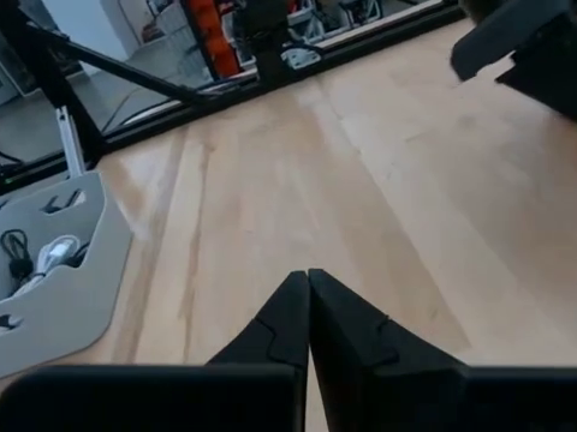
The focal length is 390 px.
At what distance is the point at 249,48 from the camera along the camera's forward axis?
0.65 metres

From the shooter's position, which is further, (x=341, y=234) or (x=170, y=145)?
(x=170, y=145)

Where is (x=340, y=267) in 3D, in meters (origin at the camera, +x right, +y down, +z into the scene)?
(0.041, 0.040, 0.310)

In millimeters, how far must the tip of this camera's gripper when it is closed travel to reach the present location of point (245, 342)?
47

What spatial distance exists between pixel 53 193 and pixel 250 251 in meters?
0.25

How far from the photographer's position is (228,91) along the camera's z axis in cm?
68.9

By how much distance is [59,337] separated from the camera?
1.026ft

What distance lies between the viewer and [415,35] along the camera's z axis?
66.5 cm

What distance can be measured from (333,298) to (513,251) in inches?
9.26

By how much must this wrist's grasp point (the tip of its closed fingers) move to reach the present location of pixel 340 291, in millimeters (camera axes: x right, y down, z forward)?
(8, -2, -21)

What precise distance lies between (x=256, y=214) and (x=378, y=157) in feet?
0.46

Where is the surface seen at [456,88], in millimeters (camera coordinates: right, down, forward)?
(202, -155, 479)

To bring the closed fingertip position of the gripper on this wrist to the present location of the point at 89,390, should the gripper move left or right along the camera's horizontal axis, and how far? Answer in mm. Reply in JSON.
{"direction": "left", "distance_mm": 22}

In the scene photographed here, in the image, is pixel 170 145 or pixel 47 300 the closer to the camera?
pixel 47 300

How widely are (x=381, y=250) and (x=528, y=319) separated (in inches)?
4.26

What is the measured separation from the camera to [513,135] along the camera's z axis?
1.217ft

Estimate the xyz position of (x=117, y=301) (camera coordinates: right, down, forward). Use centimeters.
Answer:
(-16.7, 8.3, 36.6)

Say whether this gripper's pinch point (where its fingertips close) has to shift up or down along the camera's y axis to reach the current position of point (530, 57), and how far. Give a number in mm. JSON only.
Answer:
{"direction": "up", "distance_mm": 123}

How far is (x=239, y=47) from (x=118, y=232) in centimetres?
40.4

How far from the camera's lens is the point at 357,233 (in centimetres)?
33.5

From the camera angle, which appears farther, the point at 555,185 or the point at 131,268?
the point at 131,268

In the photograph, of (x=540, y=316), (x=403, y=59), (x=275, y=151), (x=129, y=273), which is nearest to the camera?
(x=540, y=316)

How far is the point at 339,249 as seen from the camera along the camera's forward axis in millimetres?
327

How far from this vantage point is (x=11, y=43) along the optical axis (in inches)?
22.92

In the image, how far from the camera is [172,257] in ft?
1.29

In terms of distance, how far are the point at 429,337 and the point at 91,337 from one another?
0.906 ft

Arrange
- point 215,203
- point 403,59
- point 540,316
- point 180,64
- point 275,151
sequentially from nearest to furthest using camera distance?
point 540,316
point 215,203
point 275,151
point 403,59
point 180,64
